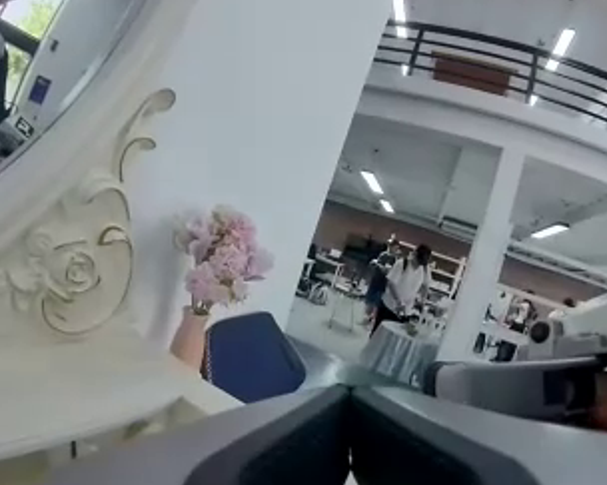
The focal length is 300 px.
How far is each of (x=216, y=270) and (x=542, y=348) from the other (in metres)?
0.34

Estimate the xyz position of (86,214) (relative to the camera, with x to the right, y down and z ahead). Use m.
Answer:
(-0.236, -0.030, 0.297)

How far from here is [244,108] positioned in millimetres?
515

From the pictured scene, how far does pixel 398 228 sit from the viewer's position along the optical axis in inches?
182.78

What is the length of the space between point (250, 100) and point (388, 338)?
240.2 centimetres

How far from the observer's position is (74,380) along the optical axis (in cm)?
26.6

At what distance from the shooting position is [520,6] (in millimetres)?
2949

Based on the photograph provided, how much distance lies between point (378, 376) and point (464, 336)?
828 mm

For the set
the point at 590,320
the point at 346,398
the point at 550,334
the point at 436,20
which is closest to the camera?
the point at 346,398

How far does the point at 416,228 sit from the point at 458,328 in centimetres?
257.0

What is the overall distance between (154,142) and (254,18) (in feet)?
0.96

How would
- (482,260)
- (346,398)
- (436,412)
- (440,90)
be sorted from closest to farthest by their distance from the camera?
(436,412)
(346,398)
(482,260)
(440,90)

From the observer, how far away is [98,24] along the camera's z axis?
0.807ft

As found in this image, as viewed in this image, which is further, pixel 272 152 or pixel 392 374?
pixel 392 374

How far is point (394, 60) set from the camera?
9.575 ft

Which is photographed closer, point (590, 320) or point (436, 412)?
point (436, 412)

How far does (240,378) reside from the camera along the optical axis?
660 mm

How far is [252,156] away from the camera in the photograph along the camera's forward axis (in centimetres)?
58.8

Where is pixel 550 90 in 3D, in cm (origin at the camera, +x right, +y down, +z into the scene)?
(261.0, -166.9, 241.1)

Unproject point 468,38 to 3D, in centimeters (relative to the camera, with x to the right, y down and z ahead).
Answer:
(181.1, -234.5, 272.5)

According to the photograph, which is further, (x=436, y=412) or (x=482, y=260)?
(x=482, y=260)

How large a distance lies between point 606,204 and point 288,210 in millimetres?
3838

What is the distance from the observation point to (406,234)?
4586mm
